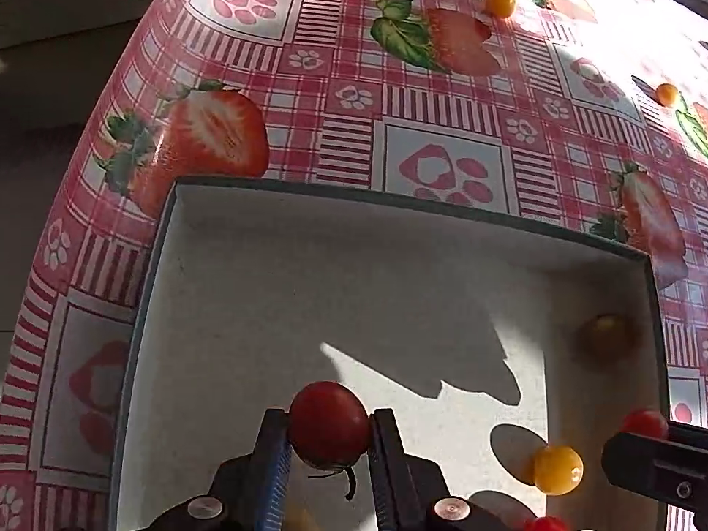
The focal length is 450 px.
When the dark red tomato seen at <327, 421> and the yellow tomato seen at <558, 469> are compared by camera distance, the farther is the yellow tomato.
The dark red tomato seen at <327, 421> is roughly 21mm across.
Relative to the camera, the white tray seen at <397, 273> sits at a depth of 192mm.
